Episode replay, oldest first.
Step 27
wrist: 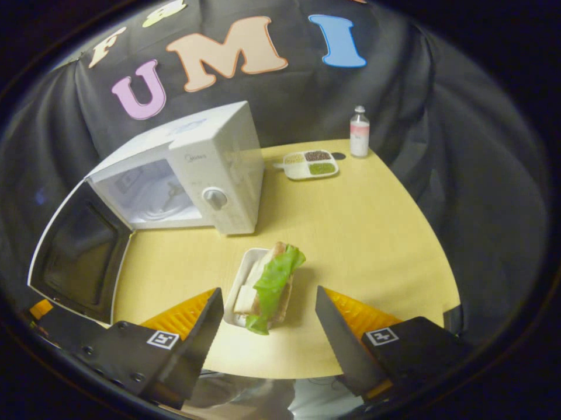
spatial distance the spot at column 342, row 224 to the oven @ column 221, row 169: 26.9 cm.
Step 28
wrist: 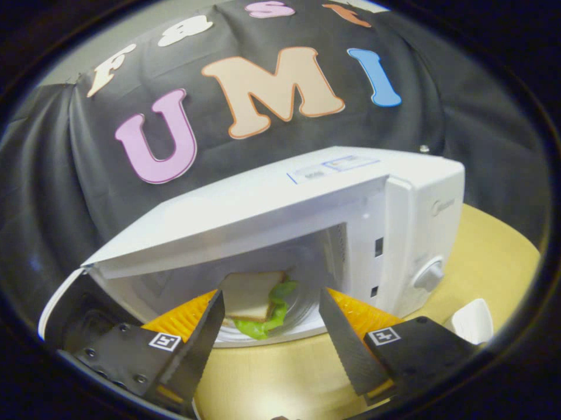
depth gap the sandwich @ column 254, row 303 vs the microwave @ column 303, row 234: 9.3 cm.
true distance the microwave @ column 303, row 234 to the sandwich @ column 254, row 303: 17.0 cm.
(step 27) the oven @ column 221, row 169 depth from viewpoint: 27.0 cm.
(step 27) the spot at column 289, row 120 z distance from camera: 60.2 cm.
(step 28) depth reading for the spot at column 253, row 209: 14.5 cm.
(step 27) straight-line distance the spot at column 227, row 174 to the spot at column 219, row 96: 47.5 cm.
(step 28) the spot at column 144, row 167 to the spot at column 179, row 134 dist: 17.7 cm.
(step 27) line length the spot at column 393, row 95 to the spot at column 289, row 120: 43.6 cm.
